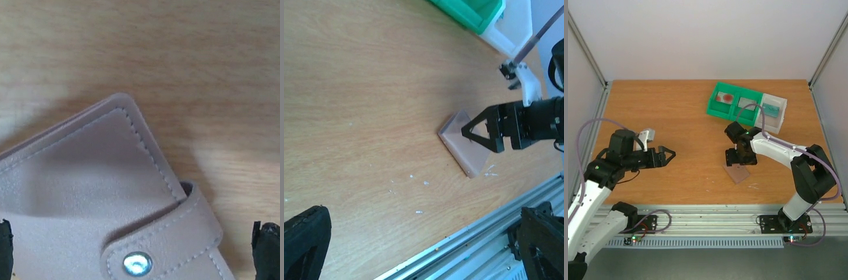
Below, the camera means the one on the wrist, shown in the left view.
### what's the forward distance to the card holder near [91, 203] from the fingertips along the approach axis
1.3 centimetres

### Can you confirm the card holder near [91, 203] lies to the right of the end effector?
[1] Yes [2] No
2

